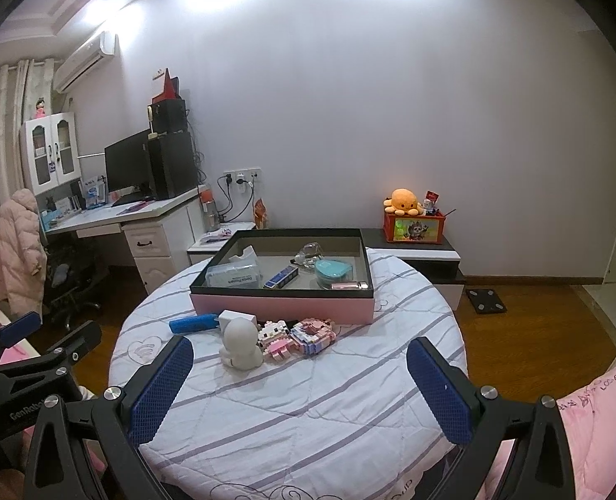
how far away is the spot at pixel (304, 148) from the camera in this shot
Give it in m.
~1.394 meters

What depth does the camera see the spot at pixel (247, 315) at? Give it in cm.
~33.6 centimeters

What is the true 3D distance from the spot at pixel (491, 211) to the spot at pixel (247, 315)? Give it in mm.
~1687 millimeters

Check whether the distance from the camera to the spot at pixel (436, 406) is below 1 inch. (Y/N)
N

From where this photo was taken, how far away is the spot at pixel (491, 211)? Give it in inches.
~53.6 inches

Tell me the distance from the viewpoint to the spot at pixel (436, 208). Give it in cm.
~134.1 centimeters

